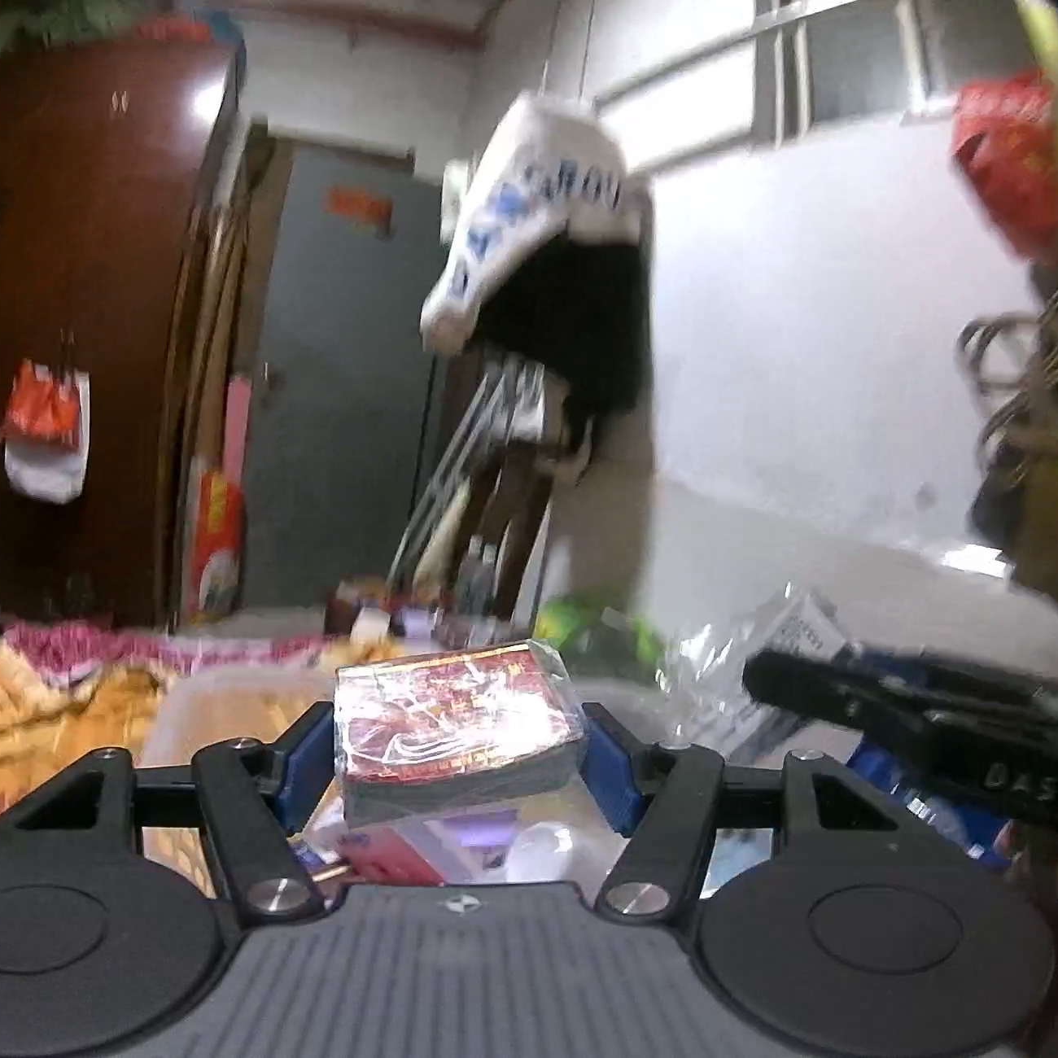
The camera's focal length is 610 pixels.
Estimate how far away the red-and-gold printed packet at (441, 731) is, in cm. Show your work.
Actual size ≈ 5.5 cm
Edges: (334, 749), (581, 708)
Apparent size = sqrt((581 - 334)^2 + (749 - 708)^2) = 250 px
Depth = focal length * actual size / apparent size = 610 * 5.5 / 250 = 13.4 cm
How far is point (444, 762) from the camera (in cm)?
12.4
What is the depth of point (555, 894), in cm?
6.2
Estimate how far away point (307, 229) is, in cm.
211.8
